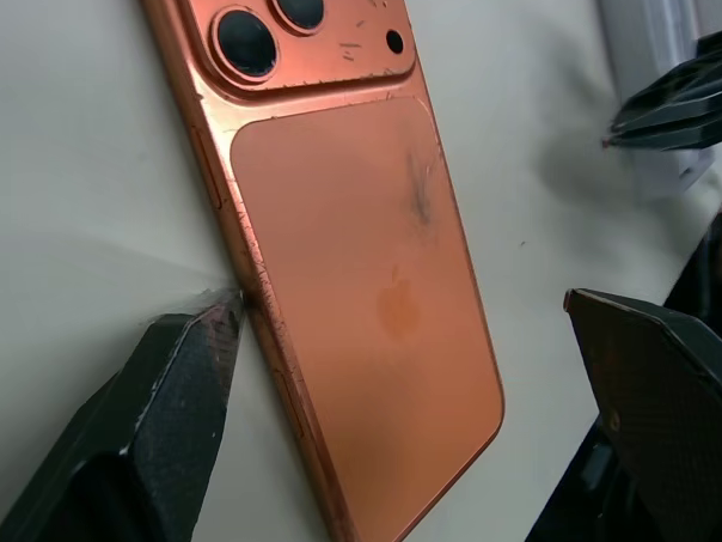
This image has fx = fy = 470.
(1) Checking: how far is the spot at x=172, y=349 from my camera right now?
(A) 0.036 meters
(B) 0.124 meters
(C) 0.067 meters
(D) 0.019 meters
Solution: C
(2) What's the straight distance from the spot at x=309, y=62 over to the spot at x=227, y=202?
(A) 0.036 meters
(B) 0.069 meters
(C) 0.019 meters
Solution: A
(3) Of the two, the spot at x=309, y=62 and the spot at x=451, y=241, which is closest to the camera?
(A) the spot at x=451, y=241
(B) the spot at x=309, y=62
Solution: B
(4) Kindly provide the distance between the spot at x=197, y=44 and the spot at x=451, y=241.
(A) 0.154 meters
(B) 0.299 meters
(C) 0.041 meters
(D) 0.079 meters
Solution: D
